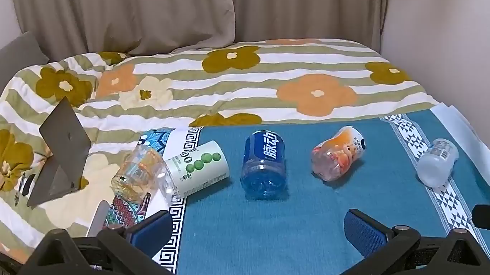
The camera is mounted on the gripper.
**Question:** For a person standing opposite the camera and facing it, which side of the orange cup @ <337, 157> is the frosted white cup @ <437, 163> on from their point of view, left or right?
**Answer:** left

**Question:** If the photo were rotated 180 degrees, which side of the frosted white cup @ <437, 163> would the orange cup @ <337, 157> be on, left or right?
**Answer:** right

